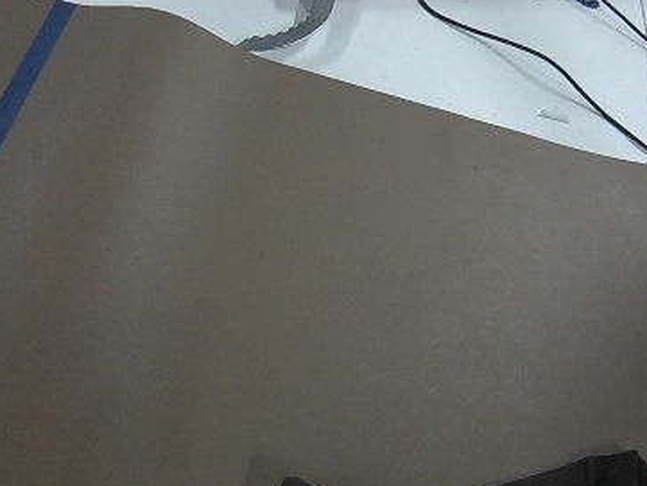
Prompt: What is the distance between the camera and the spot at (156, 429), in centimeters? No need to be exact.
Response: 31 centimeters

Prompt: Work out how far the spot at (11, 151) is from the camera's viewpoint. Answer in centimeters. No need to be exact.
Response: 36 centimeters

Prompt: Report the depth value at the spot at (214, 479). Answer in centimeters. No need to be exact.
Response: 30 centimeters

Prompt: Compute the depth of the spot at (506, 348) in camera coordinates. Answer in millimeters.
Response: 360 millimeters

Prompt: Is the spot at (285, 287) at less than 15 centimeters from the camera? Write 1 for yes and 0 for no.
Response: 0

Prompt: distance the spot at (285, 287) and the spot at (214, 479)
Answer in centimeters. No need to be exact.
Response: 8 centimeters

